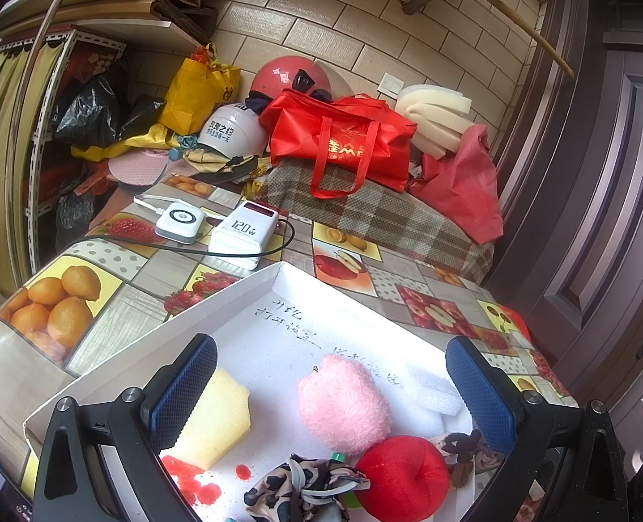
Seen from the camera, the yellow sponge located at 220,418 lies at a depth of 135 mm.
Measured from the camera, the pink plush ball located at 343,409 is 157 mm away.
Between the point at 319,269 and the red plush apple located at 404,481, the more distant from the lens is the point at 319,269.
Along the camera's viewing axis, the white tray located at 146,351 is 147 mm out.
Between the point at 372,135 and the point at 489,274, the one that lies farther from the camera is the point at 489,274.
